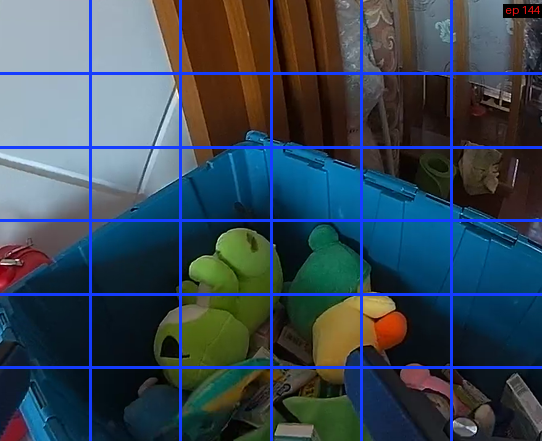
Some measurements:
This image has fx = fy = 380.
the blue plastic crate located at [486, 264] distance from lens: 33.7cm
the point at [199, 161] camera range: 75.9cm
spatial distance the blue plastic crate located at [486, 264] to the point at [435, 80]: 130.7cm
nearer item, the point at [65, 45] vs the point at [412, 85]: the point at [65, 45]
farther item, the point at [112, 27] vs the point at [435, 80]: the point at [435, 80]
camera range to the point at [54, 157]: 57.0cm
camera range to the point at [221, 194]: 50.9cm
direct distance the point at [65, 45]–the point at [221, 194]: 37.2cm
